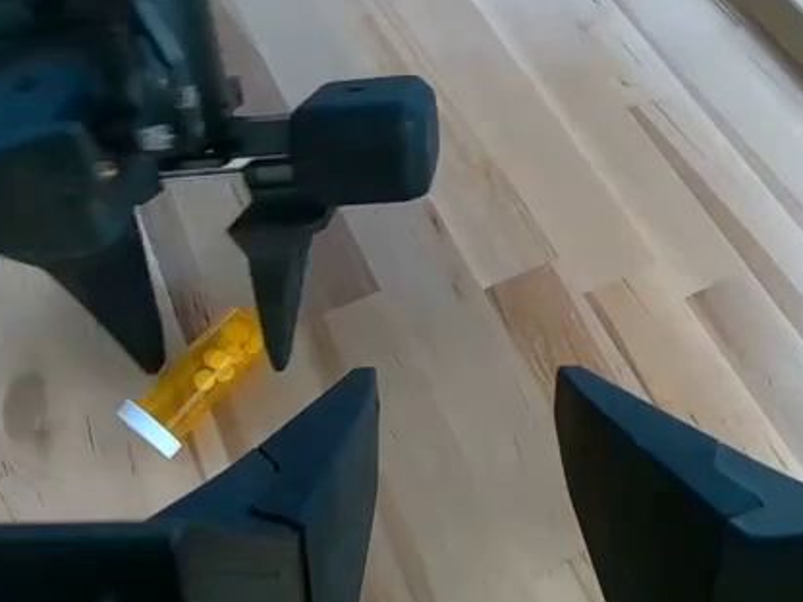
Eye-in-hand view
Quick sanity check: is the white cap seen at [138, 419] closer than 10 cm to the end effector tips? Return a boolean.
false
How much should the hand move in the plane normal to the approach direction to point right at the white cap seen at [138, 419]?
left 11.4 cm, then down 7.1 cm
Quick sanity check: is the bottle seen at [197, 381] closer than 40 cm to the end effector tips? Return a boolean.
true
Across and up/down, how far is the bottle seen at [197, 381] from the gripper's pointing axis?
left 9.8 cm, then down 6.7 cm
